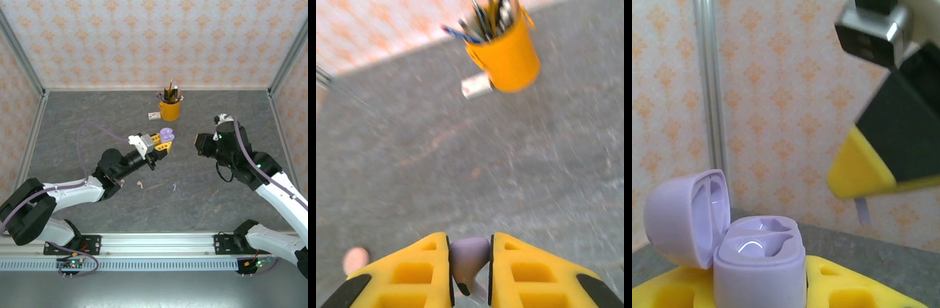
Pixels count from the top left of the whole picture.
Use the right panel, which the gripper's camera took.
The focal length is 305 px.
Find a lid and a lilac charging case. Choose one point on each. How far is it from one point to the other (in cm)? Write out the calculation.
Lid: at (682, 217), depth ≈ 6.0 cm
Lilac charging case: at (759, 279), depth ≈ 5.7 cm
Difference across the image ≈ 1.9 cm
Depth difference = 6.0 − 5.7 = 0.3 cm
Total distance = √(difference across the image² + depth difference²) = √(1.9² + 0.3²) = 1.9 cm
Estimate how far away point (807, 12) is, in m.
0.64
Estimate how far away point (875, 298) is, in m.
0.06
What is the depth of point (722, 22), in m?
0.75
